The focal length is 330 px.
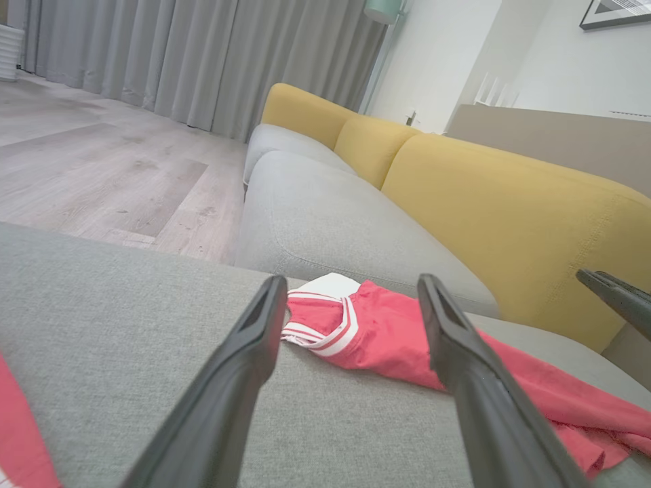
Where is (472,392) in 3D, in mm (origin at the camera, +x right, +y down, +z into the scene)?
(31, 31, 66)

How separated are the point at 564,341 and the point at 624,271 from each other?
0.255 meters

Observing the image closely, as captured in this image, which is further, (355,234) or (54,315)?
(355,234)

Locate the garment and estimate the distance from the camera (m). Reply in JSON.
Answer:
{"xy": [383, 331], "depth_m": 0.308}

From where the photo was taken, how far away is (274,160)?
1.268 meters

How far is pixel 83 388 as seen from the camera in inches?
7.39

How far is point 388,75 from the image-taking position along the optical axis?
2903mm

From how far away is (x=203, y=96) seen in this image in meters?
3.186

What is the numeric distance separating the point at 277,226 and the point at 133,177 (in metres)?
1.201

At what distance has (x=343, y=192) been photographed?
1.025 meters

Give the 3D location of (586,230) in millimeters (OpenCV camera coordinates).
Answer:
(549, -30, 650)

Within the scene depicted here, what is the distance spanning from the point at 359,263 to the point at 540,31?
1.887 m

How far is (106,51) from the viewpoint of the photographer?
298.7cm

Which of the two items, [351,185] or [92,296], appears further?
[351,185]

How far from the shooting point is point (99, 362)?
207 millimetres

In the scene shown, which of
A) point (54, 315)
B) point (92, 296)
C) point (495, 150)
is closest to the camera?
point (54, 315)

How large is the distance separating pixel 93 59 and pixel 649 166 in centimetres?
382.3

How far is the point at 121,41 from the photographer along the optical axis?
2.960 meters
